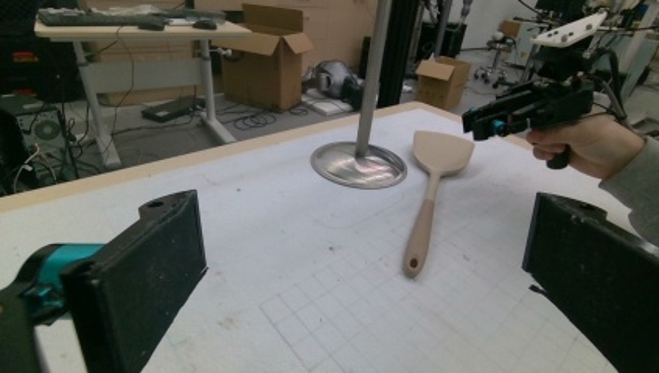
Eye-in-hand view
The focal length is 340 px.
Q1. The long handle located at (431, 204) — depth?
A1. 42.7 cm

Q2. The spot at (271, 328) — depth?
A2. 27.1 cm

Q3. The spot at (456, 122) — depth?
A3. 76.8 cm

